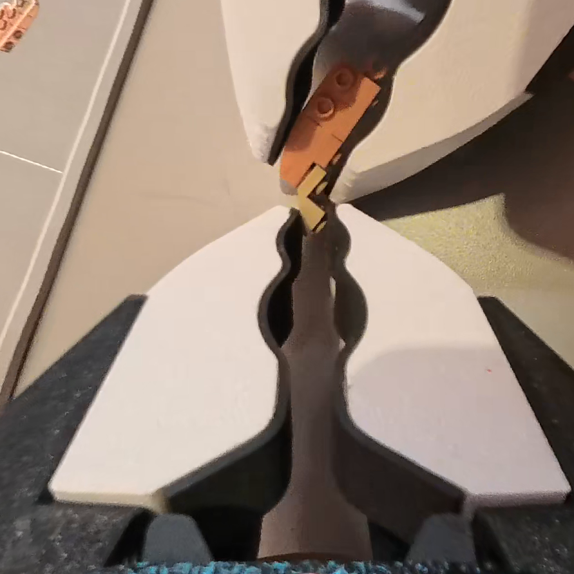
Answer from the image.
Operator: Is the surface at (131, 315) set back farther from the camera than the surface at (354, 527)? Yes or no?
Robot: No
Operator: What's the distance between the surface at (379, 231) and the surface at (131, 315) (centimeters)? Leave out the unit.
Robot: 5.4
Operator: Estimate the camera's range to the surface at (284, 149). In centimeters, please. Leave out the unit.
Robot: 13.2
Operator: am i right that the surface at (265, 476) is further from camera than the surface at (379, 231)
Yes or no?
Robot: No
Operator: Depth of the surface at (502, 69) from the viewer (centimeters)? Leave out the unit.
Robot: 9.5
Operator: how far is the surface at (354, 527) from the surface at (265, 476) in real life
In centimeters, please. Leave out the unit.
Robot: 8.5
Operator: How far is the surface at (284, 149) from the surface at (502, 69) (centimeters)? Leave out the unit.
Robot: 5.6
